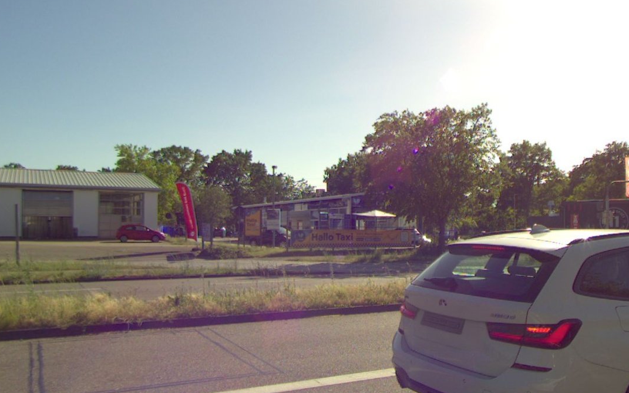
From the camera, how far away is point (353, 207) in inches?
1816

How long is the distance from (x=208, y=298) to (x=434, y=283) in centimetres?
587

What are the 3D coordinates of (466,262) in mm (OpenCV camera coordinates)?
(1091, 451, 4041)

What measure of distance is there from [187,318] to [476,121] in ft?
83.6

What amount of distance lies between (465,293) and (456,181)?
2816 cm

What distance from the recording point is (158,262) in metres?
24.7

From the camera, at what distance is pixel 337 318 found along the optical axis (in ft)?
28.7

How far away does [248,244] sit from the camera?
34255mm

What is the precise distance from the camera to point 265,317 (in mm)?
8731

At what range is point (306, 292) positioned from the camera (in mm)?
9815

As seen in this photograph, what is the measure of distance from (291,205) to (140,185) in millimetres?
14140

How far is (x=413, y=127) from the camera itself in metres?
35.2

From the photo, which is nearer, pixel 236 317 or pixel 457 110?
pixel 236 317

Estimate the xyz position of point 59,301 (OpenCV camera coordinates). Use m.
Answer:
(-3.55, 1.41, 8.37)

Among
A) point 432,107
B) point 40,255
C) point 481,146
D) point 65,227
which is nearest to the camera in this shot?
point 40,255

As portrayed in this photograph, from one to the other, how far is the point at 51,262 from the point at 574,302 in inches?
914

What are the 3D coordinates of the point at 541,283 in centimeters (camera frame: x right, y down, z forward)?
(136, 50, 335)

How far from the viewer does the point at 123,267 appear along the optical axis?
21.3 meters

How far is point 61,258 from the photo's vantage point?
24.3 m

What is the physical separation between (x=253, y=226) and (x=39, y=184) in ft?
85.5

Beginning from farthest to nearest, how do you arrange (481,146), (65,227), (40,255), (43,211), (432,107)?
1. (65,227)
2. (43,211)
3. (432,107)
4. (481,146)
5. (40,255)
